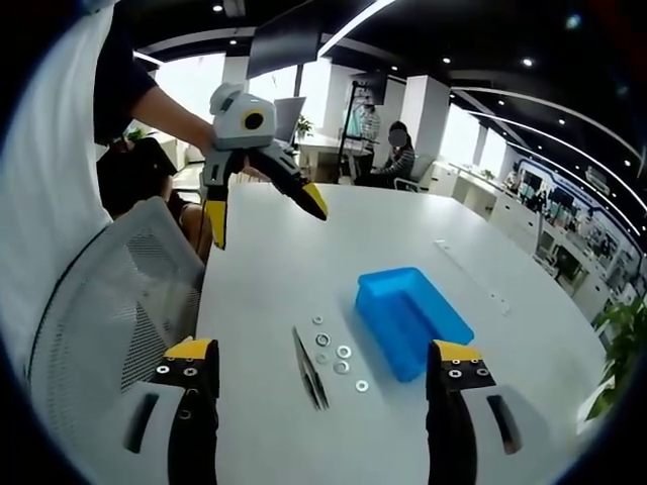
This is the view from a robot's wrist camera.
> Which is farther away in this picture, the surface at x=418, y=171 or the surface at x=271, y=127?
The surface at x=418, y=171.
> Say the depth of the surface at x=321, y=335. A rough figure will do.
Approximately 27 cm.
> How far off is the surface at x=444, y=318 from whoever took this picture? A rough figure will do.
Approximately 28 cm.
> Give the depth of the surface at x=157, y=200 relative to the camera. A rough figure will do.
Approximately 25 cm.
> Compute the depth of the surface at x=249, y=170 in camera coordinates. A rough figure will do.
Approximately 28 cm.
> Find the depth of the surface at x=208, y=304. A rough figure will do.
Approximately 28 cm.
